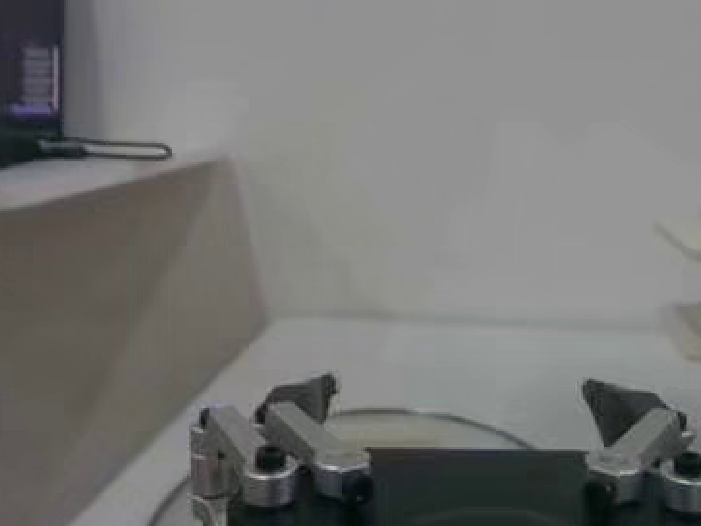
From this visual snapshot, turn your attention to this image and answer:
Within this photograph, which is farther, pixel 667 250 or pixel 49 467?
pixel 49 467

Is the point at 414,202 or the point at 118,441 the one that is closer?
the point at 414,202

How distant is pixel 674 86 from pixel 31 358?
0.873 m

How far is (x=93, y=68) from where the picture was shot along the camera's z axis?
79.4 centimetres

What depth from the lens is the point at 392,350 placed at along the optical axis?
68.5 cm

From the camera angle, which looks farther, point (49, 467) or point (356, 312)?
point (49, 467)

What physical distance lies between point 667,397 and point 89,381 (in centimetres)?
71.5

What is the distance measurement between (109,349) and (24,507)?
0.283m

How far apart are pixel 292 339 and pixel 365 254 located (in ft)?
0.431

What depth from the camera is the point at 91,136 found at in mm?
812

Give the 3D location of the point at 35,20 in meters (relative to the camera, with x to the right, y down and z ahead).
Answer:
(-0.350, -0.273, 0.751)

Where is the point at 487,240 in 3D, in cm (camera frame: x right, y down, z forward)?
(16.2, -2.6, 73.0)

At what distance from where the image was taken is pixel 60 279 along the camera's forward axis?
868 mm

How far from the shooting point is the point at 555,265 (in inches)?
28.26

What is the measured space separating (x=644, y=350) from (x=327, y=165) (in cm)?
41.2

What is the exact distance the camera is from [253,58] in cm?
74.6

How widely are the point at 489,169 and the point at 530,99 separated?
90 mm

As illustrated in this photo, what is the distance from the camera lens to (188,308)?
838mm

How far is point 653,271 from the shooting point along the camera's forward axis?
694 millimetres

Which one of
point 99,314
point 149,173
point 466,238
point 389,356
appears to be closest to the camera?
point 149,173

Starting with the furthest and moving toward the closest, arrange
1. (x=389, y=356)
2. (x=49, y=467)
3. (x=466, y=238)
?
1. (x=49, y=467)
2. (x=466, y=238)
3. (x=389, y=356)

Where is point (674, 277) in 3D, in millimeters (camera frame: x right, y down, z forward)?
(373, 17, 689)

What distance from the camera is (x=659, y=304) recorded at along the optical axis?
0.700 meters
